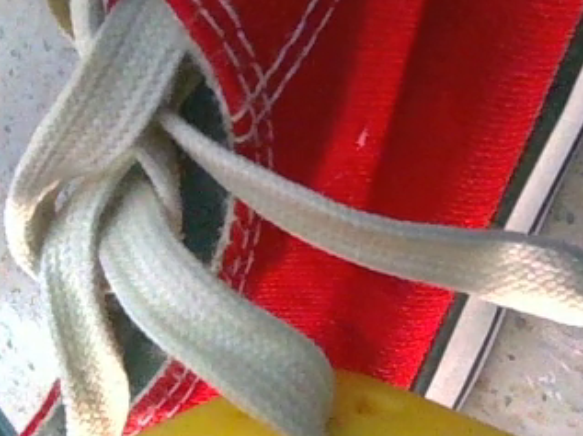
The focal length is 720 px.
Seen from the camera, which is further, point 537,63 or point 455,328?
point 455,328

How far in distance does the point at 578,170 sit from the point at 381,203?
0.039 m

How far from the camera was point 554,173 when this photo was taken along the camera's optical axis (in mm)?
104

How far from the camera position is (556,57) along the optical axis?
0.280 ft

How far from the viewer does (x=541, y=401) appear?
129 millimetres

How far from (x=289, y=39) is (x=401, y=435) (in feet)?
0.139

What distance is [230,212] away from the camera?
3.39 inches

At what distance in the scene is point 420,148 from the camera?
0.308 ft

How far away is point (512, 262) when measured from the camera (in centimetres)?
7.3

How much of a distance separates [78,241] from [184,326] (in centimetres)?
1.7

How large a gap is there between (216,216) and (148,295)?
0.047 ft

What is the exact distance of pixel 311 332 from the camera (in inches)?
4.08

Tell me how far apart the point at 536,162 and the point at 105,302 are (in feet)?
0.189

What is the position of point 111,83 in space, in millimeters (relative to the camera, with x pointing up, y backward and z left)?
(14, -74, 19)

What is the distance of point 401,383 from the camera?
108 millimetres

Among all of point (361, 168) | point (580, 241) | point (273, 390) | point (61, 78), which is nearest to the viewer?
point (273, 390)

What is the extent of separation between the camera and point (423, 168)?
0.095m

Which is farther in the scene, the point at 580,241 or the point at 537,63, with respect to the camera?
the point at 580,241

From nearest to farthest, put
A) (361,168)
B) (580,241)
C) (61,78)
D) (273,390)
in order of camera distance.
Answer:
(273,390), (361,168), (580,241), (61,78)

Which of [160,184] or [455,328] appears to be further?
[455,328]

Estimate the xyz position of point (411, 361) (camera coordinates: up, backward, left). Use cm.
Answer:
(-2.1, -10.7, -1.7)

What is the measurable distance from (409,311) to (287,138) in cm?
3.4

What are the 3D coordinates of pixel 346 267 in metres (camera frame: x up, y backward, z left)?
(-0.007, -0.101, -0.008)
